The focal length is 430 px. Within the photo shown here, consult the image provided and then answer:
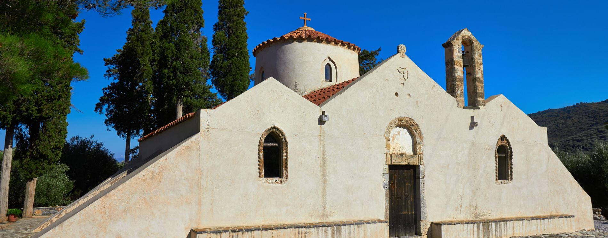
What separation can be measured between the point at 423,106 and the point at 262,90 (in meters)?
4.61

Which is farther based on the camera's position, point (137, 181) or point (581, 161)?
point (581, 161)

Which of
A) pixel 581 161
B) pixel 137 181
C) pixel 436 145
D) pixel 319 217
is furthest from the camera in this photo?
pixel 581 161

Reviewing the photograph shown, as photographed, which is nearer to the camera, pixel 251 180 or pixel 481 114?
pixel 251 180

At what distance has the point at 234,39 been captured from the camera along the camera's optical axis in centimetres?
2128

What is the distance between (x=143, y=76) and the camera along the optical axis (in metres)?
20.3

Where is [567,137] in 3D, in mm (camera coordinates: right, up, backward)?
(23749, -1704, -38406)

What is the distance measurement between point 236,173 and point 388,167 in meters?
4.04

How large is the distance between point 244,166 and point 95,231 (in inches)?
117

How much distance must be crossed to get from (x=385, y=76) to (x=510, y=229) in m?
5.47

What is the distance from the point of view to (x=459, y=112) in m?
11.8

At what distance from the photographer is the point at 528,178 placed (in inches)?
500

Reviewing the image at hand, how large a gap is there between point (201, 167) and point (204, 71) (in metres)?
13.4

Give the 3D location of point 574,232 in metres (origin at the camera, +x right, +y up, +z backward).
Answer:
(8.14, -3.39, -12.79)

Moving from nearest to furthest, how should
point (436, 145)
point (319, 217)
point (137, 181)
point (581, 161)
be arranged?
point (137, 181)
point (319, 217)
point (436, 145)
point (581, 161)

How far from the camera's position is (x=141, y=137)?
1559 centimetres

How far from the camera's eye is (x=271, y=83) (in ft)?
30.5

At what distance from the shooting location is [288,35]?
14453 mm

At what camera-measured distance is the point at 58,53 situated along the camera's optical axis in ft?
27.2

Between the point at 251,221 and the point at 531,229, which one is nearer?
the point at 251,221

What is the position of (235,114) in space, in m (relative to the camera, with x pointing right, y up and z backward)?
(-1.42, 0.10, -8.86)

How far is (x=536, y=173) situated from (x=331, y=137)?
7201mm

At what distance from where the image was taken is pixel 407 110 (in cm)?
1104
